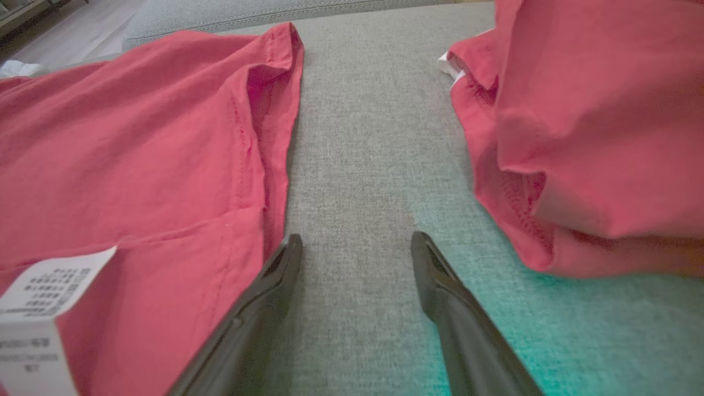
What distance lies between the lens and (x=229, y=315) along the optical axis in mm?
71

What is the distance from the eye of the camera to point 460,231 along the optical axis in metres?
0.10

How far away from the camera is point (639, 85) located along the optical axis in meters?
0.08

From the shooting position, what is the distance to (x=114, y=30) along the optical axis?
1453 millimetres

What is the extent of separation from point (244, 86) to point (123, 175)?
7.3cm

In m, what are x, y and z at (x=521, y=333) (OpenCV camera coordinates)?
(0.052, 0.035, 0.081)

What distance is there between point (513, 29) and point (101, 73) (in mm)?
240

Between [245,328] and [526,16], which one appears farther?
[526,16]

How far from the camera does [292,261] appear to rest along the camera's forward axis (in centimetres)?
9.1

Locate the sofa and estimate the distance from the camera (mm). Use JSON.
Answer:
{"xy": [357, 137], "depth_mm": 131}

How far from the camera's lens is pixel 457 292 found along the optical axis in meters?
0.07

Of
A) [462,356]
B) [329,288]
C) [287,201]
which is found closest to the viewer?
[462,356]

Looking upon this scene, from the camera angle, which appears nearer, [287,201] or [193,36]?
[287,201]

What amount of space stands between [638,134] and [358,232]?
95 mm

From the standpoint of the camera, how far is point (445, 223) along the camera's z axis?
102 mm

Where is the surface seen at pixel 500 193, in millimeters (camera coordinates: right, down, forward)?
(54, -9, 98)

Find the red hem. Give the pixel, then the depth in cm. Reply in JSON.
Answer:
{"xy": [275, 165], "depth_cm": 12.1}

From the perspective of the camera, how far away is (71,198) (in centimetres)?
12.1

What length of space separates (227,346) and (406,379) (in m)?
0.05
